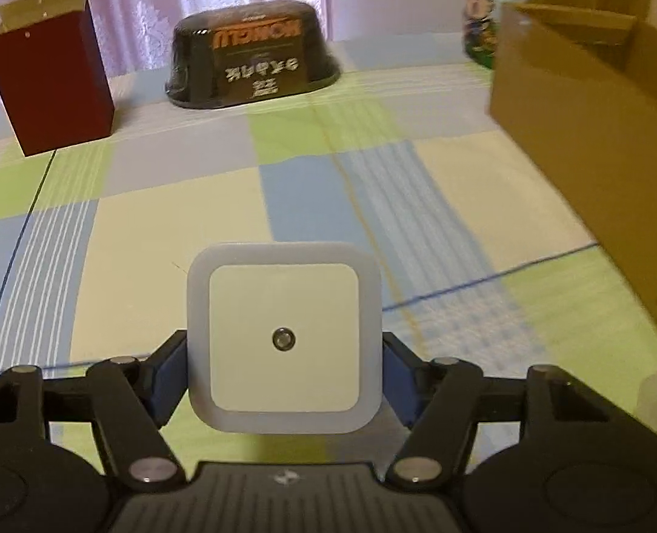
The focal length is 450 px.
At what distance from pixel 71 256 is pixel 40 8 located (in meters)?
0.27

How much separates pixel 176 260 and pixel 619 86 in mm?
338

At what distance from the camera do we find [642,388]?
229mm

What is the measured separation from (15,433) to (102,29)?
1427mm

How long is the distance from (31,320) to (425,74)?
0.50 m

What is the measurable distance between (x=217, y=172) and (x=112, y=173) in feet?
0.34

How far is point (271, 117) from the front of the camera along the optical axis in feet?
1.45

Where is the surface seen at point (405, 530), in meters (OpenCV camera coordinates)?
(0.011, 0.035, 0.052)

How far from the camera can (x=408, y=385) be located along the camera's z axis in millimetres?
116

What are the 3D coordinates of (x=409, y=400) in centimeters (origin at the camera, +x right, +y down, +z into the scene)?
(2.2, 3.5, 11.5)

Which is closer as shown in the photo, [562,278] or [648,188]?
[648,188]

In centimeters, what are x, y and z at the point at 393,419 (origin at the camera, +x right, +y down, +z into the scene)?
(3.5, 8.1, 22.9)

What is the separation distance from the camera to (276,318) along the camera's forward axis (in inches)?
5.46

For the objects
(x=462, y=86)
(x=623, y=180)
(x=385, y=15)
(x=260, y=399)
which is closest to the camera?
(x=260, y=399)

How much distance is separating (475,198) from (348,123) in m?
0.15

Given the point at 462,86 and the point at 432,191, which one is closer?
the point at 432,191

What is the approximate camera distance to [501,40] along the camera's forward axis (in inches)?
15.06

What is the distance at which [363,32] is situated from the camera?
111.0cm

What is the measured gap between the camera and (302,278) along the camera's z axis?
140 mm

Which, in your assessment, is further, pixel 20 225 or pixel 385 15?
pixel 385 15

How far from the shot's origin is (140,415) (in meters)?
0.08

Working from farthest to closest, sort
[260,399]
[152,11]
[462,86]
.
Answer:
[152,11], [462,86], [260,399]

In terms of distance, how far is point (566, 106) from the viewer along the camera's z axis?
31.7 cm
